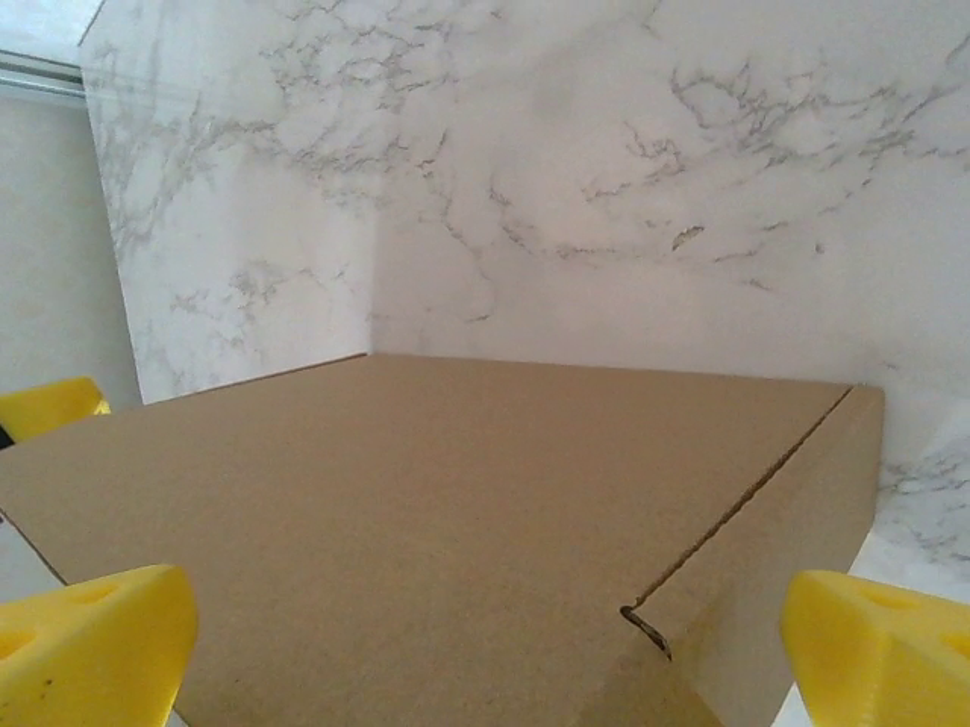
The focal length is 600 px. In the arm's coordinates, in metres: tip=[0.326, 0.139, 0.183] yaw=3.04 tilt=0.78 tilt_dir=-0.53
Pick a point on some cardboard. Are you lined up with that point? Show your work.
Cardboard: pixel (416, 538)
Going straight down, the gripper lands at: (550, 564)
Offset right in the picture ≈ -0.033 m
Offset up in the picture ≈ -0.004 m
Picture right, in the arm's axes = (cos(yaw), sin(yaw)) = (cos(3.04), sin(3.04)) = (-0.995, 0.101)
Picture up, in the arm's axes = (-sin(yaw), cos(yaw)) = (-0.101, -0.995)
Move = offset right · picture right + offset up · picture up = -0.033 · (-0.995, 0.101) + (-0.004) · (-0.101, -0.995) = (0.033, 0.001) m
Target = tip + move = (0.326, 0.139) + (0.033, 0.001) = (0.359, 0.140) m
Distance to move = √(0.033² + 0.001²) = 0.033 m
Lined up (within 0.02 m)? 0.033 ≥ 0.02, so no
